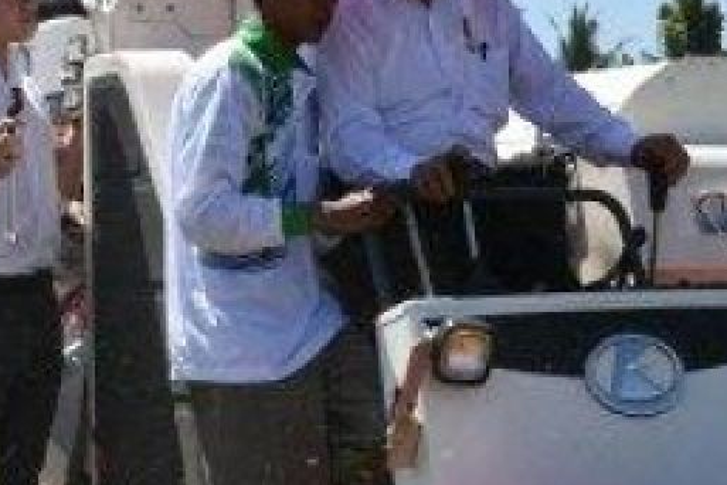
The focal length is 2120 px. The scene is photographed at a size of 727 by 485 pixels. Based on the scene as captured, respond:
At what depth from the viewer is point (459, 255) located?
15.3 feet

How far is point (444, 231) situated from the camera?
4.63 metres

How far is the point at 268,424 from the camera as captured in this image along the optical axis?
177 inches

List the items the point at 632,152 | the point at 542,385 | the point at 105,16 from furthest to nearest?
the point at 105,16 > the point at 632,152 > the point at 542,385

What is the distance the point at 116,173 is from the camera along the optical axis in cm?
538

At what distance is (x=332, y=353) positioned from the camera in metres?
4.61

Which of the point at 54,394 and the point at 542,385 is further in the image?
the point at 54,394

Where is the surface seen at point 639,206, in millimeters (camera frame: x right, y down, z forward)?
(733, -95, 5607)

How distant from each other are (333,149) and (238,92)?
1.07 feet

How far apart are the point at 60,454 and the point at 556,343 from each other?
200 centimetres

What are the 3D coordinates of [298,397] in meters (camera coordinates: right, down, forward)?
(-0.14, 0.33, 4.50)

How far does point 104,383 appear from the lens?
553cm

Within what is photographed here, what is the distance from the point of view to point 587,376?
13.7 feet

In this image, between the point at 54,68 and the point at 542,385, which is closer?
the point at 542,385

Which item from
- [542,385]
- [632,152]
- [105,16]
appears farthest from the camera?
[105,16]

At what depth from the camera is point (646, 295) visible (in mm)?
4305

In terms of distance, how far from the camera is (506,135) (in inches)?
246

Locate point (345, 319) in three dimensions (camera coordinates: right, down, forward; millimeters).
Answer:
(-39, 166, 4605)

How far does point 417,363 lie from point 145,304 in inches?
54.6

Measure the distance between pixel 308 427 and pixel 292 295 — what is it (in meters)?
0.28

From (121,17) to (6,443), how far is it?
136 centimetres

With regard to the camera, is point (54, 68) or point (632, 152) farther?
point (54, 68)

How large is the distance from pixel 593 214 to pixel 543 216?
0.79m
